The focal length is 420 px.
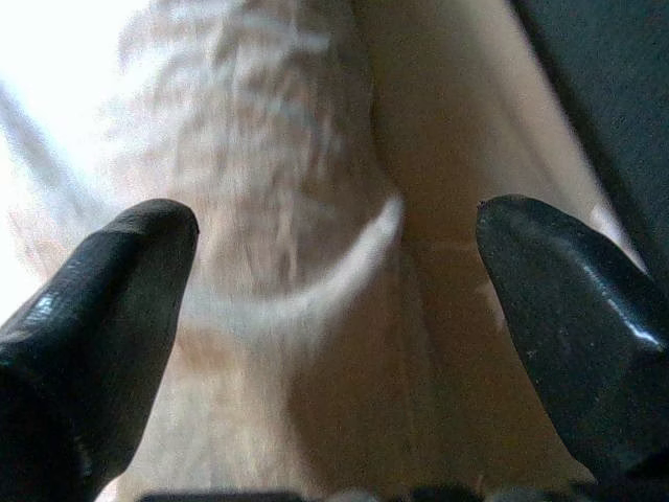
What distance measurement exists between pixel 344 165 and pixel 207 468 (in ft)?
0.39

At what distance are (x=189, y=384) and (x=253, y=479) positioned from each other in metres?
0.03

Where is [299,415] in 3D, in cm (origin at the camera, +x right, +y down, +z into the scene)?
(-0.9, 4.5, 10.9)

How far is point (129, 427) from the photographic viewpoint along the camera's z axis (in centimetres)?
6.9

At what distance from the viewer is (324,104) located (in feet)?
0.60

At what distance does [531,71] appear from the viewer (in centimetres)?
29.8

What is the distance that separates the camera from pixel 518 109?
0.29m

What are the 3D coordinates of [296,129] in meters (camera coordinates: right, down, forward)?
(-0.015, -0.046, 0.167)

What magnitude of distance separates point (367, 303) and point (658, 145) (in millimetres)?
168

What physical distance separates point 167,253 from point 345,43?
181 mm

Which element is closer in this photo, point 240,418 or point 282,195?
point 240,418

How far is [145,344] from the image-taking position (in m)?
0.07

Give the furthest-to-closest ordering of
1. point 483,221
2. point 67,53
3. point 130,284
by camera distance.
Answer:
point 67,53, point 483,221, point 130,284

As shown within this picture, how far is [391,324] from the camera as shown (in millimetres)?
144

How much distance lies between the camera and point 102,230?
2.86 inches

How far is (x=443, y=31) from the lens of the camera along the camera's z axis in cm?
32.6

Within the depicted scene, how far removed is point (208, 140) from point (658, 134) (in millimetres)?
202

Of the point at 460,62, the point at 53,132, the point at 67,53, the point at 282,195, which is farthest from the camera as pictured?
the point at 460,62

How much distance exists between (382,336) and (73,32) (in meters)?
0.21

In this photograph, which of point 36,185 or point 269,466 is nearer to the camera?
point 269,466

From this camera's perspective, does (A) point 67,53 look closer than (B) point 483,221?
No

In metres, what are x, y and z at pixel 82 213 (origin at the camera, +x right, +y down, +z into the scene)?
(-0.090, -0.011, 0.150)

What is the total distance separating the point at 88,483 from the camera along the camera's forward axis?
60 millimetres
